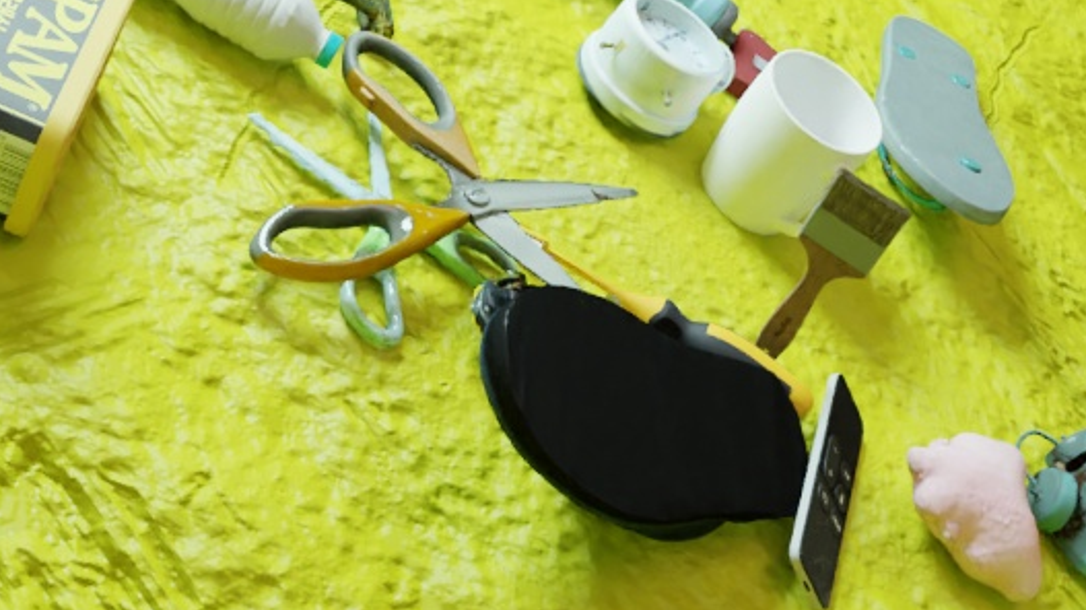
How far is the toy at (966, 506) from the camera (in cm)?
106.3
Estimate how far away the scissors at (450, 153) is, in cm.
98.0
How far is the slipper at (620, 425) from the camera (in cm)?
92.9
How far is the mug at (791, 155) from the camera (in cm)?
113.5
